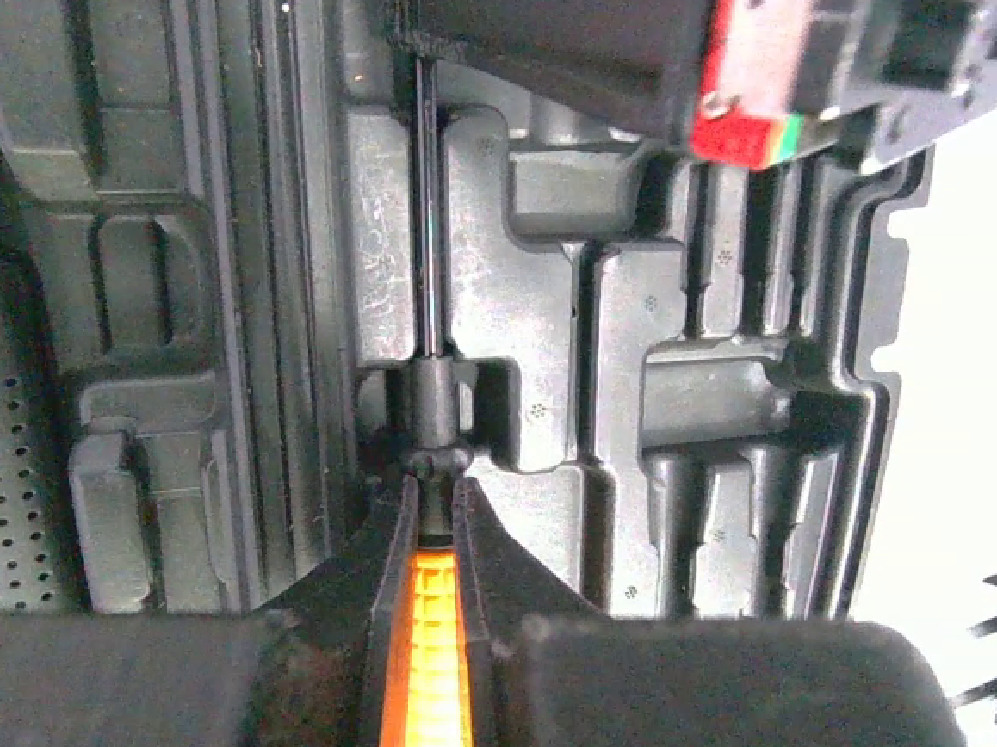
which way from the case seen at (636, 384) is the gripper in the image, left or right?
left
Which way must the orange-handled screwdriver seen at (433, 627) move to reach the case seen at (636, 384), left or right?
right
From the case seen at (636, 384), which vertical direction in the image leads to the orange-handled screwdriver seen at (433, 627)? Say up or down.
down
